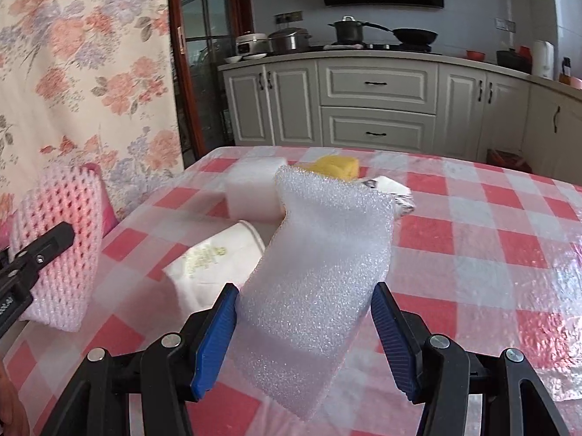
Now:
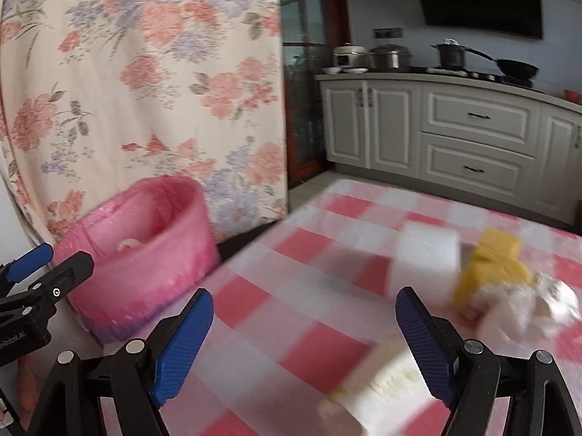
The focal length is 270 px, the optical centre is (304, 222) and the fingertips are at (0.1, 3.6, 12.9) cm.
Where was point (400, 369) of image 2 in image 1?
[207, 245]
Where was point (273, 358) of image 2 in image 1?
[143, 273]
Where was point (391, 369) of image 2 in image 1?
[199, 245]
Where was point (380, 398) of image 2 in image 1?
[187, 265]
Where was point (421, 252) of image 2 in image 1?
[244, 175]
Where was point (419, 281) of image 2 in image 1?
[246, 196]
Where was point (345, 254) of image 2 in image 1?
[206, 196]
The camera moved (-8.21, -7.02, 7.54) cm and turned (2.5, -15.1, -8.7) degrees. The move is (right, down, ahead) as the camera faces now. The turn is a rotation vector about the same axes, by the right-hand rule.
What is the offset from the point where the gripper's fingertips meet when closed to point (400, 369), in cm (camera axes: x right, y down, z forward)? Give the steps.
Match in image 1: (207, 245)
Lens distortion: too large to triangulate
Depth by eye ≈ 13.8 cm
Right of the camera ≈ 5.8 cm
Down from the camera ≈ 8.8 cm
Offset = (right, down, depth) - fingertips = (5.8, 8.8, 13.8) - (0.1, 3.6, 12.9) = (5.7, 5.2, 0.9) cm
Between the fingers? no
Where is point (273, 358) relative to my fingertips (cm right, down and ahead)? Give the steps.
Match in image 1: (143, 273)
Lens distortion: too large to triangulate
Depth by eye ≈ 20.5 cm
Right of the camera ≈ -2.6 cm
Down from the camera ≈ 11.4 cm
Offset = (right, down, depth) - fingertips = (-2.6, 11.4, 20.5) - (0.1, 3.6, 12.9) = (-2.7, 7.8, 7.6) cm
Between the fingers? no
